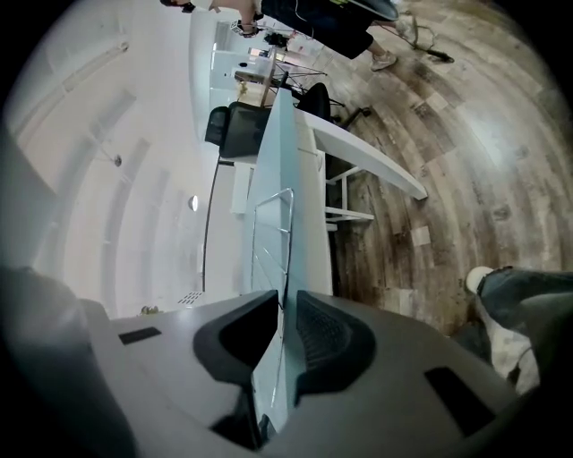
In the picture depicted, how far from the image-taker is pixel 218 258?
2.625ft

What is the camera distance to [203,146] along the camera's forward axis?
3116mm

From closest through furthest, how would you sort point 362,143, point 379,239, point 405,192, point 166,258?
point 362,143, point 405,192, point 379,239, point 166,258

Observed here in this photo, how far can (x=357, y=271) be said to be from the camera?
2.794 ft

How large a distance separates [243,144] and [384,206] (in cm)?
108.9

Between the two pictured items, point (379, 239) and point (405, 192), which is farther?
point (379, 239)

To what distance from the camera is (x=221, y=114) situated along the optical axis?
84.0 centimetres

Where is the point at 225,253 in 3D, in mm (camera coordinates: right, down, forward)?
(-406, 170, 821)

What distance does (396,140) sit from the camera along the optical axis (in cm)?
58.4

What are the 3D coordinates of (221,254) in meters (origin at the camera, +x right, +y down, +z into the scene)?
(-0.427, 0.175, 0.813)

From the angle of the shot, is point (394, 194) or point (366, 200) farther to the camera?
point (366, 200)

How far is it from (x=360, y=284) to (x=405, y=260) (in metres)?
0.36

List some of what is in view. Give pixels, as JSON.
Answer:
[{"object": "desk", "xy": [308, 250]}]

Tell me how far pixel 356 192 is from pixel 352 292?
0.72 m

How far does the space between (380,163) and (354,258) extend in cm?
74.7

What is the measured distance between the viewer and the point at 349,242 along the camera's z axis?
36.93 inches

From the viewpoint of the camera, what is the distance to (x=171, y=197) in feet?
11.59

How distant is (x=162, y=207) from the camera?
124.58 inches
